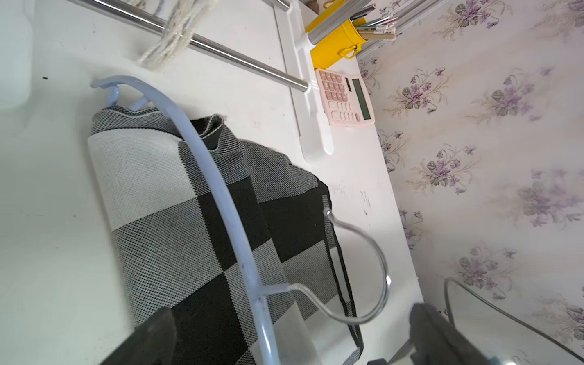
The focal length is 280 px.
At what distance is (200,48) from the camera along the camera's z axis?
324 millimetres

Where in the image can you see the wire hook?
[386,280]

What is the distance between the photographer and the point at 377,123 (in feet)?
2.71

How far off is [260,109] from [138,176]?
0.22m

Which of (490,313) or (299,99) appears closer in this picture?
(299,99)

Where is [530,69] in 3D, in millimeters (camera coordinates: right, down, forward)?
(541, -240, 596)

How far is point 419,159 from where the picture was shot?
75.0 cm

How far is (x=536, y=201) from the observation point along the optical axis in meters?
0.60

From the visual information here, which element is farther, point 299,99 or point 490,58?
point 490,58

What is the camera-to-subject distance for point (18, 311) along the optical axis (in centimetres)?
18.8

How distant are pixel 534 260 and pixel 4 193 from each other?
843 millimetres

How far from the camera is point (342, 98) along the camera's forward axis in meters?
0.58

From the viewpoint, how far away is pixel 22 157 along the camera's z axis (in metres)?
0.20

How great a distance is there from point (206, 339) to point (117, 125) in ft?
0.62

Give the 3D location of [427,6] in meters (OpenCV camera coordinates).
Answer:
(0.368, -0.447, 0.708)

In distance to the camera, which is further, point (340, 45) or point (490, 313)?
point (490, 313)

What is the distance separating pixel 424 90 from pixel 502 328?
1.858 feet

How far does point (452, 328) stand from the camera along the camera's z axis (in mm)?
82
